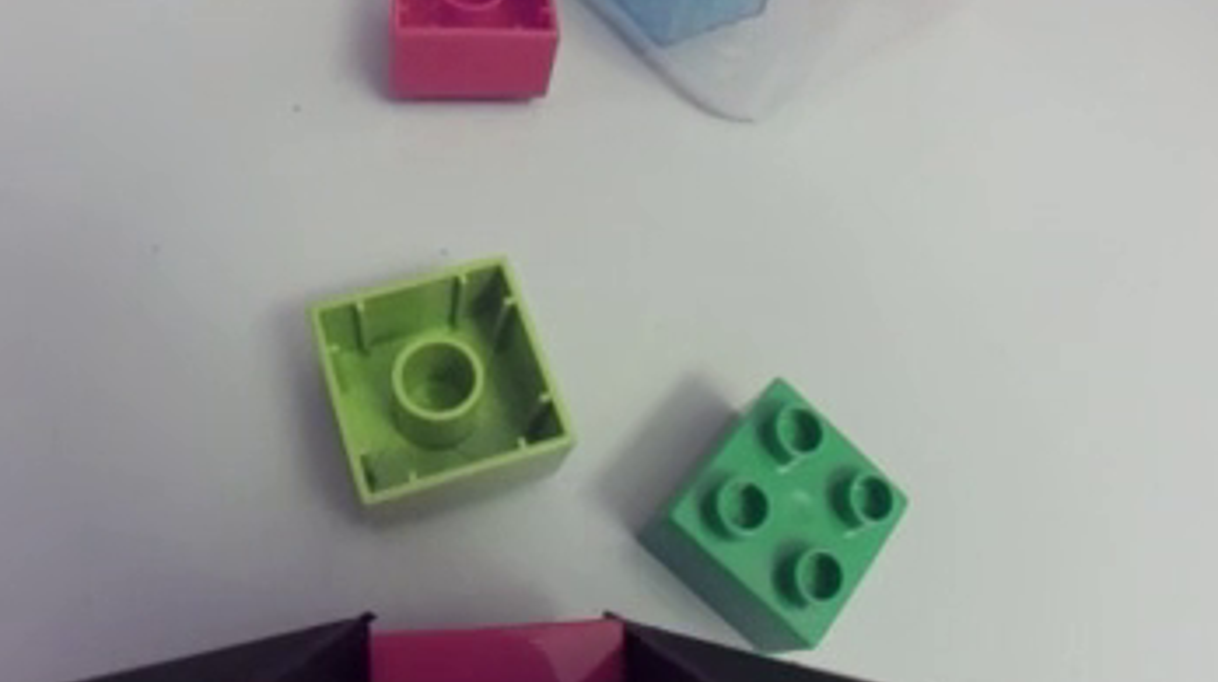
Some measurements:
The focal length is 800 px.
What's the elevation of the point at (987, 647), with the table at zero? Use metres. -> 0.000
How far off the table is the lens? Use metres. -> 0.130
